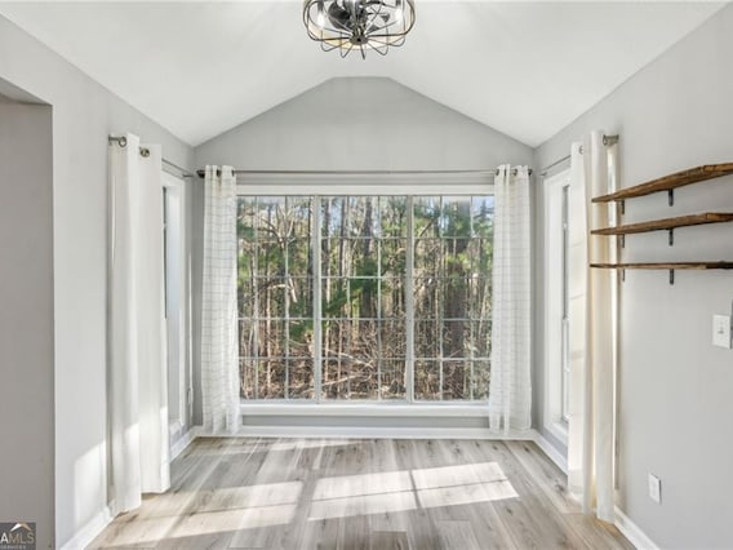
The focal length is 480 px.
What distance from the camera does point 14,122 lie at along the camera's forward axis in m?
2.23

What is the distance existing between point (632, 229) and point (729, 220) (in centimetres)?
54

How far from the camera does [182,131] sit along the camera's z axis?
3.63 m

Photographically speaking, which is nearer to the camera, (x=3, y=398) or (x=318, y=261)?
(x=3, y=398)

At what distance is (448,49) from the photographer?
121 inches

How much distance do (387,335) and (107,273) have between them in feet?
7.32

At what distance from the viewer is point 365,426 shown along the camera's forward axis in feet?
13.4

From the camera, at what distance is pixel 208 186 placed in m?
3.89

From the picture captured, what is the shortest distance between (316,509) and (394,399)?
1458 millimetres

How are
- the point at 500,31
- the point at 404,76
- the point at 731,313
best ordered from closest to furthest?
the point at 731,313 → the point at 500,31 → the point at 404,76

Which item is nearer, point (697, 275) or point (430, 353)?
point (697, 275)

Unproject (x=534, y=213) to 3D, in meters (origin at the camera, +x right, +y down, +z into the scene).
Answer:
(1.39, -0.51, 3.98)

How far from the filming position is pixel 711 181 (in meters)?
1.91

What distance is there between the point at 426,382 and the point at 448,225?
137cm

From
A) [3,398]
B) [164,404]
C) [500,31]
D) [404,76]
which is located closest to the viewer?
[3,398]

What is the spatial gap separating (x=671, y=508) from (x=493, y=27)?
2.54m

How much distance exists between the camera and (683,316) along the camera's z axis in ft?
6.89

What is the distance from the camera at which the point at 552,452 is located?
361 centimetres

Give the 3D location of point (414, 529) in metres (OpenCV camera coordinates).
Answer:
(0.26, 1.39, 2.64)

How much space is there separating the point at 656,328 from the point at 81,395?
287 centimetres

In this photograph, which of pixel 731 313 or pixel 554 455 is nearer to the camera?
pixel 731 313

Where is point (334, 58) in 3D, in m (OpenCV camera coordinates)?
(-0.24, -1.63, 3.63)

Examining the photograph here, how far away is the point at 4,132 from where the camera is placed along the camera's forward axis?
2233 mm
